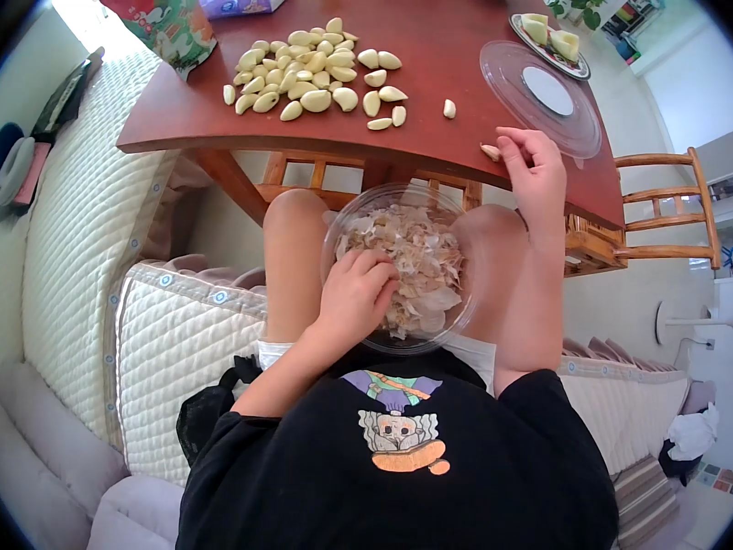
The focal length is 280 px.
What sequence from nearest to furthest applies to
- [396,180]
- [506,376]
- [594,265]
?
[506,376], [396,180], [594,265]

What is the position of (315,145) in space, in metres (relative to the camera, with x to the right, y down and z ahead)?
(-0.067, -0.169, 0.335)

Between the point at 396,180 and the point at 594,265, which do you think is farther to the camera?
the point at 594,265

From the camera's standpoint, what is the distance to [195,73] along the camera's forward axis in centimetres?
26.7

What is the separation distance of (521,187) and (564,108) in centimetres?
21.4

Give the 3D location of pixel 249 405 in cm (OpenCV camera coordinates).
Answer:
(-15.2, 16.7, 31.4)

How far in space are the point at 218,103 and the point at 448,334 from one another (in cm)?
45.6

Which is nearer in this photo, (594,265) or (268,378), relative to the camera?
(268,378)

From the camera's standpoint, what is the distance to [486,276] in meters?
0.411

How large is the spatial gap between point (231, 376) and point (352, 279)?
1.064 ft

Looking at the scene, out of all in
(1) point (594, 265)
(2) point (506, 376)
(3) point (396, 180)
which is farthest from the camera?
(1) point (594, 265)

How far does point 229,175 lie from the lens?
473mm

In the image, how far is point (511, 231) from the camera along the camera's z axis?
397mm

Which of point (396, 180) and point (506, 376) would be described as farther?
point (396, 180)

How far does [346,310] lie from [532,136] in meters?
0.287

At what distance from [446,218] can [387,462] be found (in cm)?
36.9

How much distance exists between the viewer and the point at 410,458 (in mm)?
204

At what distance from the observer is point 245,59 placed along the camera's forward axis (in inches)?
9.49

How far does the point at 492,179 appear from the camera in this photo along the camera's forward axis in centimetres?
28.9

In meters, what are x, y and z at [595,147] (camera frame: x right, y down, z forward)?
(0.354, -0.203, 0.294)

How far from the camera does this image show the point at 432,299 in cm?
41.3

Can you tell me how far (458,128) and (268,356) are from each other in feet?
1.449

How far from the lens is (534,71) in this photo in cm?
29.2
